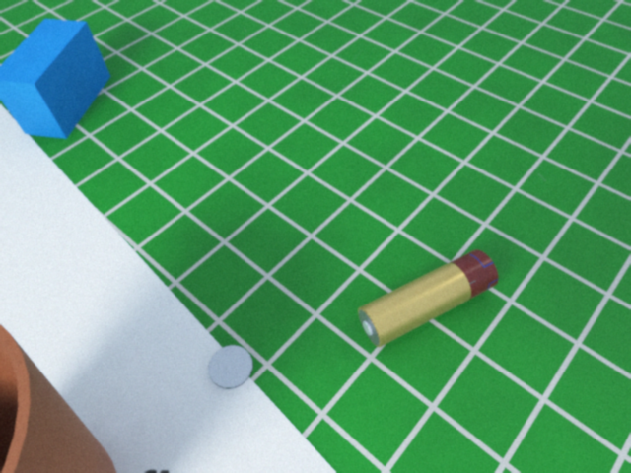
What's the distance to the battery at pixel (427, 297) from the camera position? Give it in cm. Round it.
23
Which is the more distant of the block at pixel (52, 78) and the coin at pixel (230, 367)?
block
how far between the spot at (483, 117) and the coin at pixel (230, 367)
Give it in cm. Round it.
24
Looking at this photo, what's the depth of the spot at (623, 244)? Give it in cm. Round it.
27
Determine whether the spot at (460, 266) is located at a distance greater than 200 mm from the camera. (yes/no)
yes
